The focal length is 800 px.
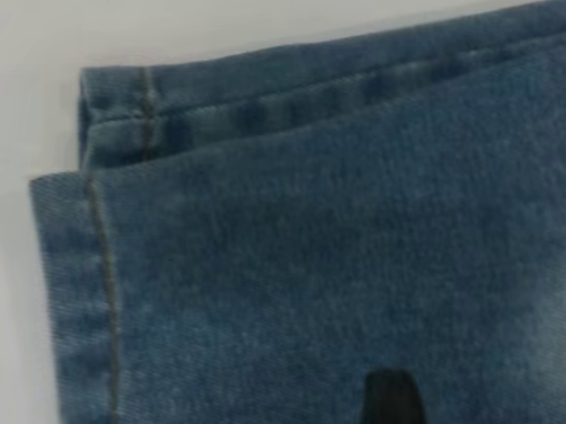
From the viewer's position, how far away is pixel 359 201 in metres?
0.221

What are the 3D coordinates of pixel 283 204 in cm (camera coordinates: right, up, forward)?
(0.0, 0.2, 22.1)

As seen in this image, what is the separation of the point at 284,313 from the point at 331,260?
1.9 centimetres

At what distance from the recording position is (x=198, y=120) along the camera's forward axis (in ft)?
0.763

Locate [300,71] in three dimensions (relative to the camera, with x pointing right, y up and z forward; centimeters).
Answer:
(0.5, 4.1, 23.6)

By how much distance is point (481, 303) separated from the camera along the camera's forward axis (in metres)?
0.213

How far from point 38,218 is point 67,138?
2.7 cm

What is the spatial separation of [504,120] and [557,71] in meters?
0.021

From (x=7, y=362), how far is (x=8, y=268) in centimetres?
2.6

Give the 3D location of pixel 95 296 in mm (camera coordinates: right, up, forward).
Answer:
(-50, -23, 217)

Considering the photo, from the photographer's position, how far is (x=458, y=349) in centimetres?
21.0

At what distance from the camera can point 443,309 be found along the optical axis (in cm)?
21.3

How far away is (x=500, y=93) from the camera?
0.230 meters

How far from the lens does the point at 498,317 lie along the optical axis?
21.2cm

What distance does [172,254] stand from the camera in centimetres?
21.7

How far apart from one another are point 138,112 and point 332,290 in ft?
0.243

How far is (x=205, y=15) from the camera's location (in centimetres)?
24.3

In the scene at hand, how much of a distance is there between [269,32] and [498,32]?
0.219 ft
